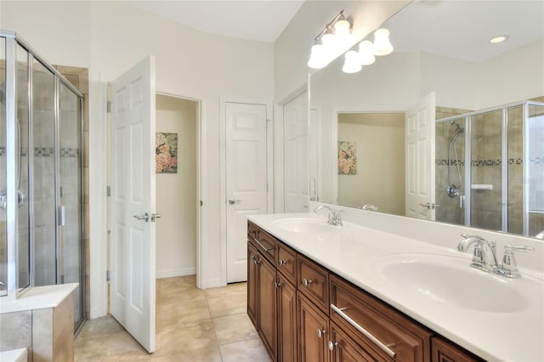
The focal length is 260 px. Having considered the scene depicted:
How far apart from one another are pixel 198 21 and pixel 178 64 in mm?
464

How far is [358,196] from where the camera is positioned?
5.69 feet

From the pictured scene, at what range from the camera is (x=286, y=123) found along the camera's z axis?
301cm

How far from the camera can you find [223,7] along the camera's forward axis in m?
2.43

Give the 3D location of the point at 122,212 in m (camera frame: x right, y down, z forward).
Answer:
(-1.25, 0.27, 2.19)

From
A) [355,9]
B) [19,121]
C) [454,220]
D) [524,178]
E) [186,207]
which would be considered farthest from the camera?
[186,207]

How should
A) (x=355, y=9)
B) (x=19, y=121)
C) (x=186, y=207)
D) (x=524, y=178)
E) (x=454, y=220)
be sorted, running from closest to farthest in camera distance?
(x=524, y=178) → (x=454, y=220) → (x=19, y=121) → (x=355, y=9) → (x=186, y=207)

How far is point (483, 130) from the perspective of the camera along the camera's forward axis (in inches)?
39.7

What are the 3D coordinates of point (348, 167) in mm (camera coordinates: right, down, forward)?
(532, -92, 1832)

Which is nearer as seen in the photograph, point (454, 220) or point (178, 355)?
point (454, 220)

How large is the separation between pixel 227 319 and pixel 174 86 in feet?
7.51

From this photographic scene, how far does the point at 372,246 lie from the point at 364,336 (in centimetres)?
49

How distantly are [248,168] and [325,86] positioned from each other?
1353mm

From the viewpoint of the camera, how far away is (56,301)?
3.89 ft

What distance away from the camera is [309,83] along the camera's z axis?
7.67 ft

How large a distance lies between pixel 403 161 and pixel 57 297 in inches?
71.9

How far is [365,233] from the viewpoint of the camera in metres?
1.49

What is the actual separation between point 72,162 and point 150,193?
3.03 feet

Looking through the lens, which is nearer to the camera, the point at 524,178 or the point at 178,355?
the point at 524,178

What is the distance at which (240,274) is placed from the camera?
3.05 meters

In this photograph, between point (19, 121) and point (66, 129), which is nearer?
point (19, 121)

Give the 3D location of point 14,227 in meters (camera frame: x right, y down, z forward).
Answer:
(-1.23, 0.22, 1.25)

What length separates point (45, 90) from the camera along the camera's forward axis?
6.15 feet
